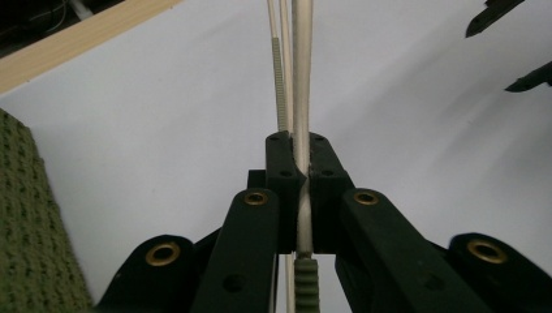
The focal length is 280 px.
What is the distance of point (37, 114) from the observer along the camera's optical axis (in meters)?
0.309

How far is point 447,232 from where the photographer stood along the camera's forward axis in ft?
0.760

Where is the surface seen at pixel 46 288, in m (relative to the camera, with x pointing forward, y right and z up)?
(0.181, -0.148, -0.085)

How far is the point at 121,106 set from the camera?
0.310 meters

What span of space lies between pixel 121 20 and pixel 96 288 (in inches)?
14.33

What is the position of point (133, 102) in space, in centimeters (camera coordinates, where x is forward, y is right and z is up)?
(31.2, -15.8, 6.0)

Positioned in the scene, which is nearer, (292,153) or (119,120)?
(292,153)

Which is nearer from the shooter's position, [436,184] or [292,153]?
[292,153]

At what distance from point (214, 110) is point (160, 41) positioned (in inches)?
5.48

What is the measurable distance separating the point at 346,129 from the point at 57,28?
1705 millimetres

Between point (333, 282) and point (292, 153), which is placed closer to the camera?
point (292, 153)

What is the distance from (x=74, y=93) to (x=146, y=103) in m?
0.090

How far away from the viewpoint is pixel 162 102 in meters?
0.310

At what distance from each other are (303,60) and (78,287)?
0.238m

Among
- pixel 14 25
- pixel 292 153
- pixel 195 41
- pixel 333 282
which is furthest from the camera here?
pixel 14 25

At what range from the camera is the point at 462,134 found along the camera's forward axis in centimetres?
27.5

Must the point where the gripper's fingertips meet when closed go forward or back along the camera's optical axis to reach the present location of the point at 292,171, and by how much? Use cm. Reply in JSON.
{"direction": "back", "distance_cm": 2.4}

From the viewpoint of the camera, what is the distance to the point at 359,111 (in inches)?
11.54

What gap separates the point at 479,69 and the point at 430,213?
0.623ft

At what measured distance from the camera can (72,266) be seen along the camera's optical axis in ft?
0.723

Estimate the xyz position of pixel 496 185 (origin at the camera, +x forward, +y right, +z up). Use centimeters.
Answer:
(24.9, 19.6, -2.6)

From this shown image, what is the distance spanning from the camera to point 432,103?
0.966 feet

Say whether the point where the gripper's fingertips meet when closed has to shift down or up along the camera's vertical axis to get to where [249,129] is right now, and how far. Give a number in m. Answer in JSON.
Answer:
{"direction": "up", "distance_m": 0.029}

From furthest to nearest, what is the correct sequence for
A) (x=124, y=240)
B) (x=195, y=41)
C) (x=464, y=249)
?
(x=195, y=41) → (x=124, y=240) → (x=464, y=249)

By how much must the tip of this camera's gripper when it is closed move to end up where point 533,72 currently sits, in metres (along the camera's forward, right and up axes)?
(0.078, 0.164, 0.059)

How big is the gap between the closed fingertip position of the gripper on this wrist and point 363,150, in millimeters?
176

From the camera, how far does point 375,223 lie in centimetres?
6.7
